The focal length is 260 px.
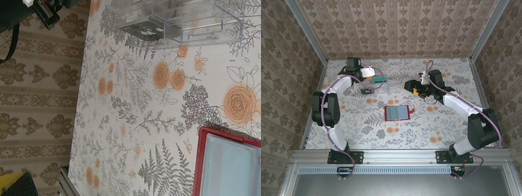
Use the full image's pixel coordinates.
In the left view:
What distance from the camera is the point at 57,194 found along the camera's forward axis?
0.810 metres

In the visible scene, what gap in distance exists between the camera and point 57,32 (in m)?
0.718

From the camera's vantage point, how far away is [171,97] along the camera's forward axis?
0.364m

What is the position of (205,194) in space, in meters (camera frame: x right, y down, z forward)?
(0.083, 0.107, 0.288)

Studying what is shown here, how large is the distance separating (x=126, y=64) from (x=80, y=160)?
0.302 metres

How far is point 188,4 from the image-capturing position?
33.9 centimetres

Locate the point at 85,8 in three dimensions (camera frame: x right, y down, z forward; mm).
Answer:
(-124, -250, 736)

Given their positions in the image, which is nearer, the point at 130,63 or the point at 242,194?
the point at 242,194

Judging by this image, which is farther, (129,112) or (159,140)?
(129,112)

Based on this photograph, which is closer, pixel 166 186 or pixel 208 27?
pixel 208 27

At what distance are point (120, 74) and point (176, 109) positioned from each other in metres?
0.182

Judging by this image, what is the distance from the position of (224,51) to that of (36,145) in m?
0.619

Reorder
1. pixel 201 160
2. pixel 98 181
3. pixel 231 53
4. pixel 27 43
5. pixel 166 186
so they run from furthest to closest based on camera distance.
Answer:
pixel 27 43
pixel 98 181
pixel 166 186
pixel 201 160
pixel 231 53

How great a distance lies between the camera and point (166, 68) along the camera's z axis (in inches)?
14.89

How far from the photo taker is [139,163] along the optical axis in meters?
0.428

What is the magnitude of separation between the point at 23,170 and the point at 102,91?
35.9 centimetres

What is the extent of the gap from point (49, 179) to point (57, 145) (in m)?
0.101

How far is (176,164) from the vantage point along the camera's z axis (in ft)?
1.138

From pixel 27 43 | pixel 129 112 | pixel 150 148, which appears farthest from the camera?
pixel 27 43

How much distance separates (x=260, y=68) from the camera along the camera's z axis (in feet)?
0.795

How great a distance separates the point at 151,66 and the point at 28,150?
0.489 meters

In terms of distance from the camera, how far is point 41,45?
0.706 m

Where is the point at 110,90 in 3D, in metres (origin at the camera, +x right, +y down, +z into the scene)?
(-0.038, -0.016, 0.536)
